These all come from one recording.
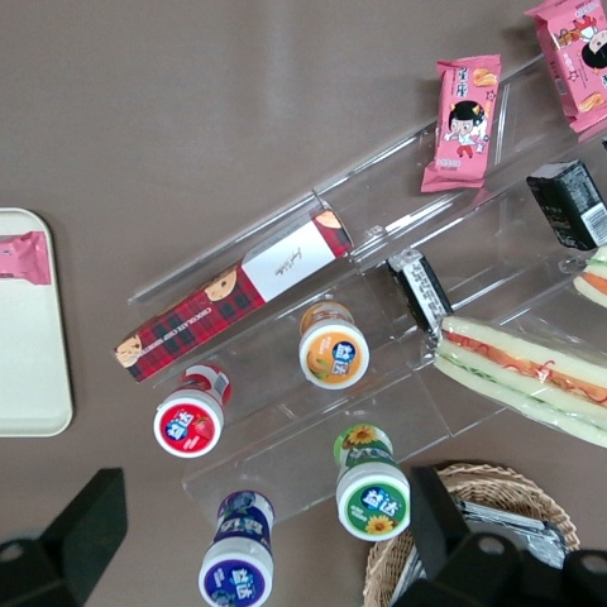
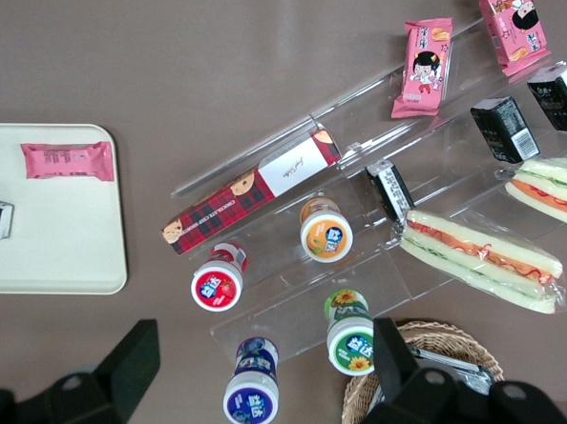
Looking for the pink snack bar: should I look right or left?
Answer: right
